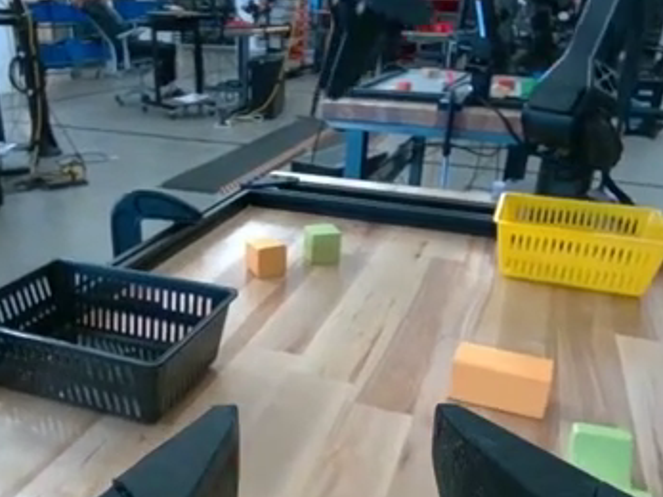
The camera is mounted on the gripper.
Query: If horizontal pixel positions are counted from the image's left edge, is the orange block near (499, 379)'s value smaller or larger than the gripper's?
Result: Larger.
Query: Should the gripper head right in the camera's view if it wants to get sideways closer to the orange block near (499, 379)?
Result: Yes.
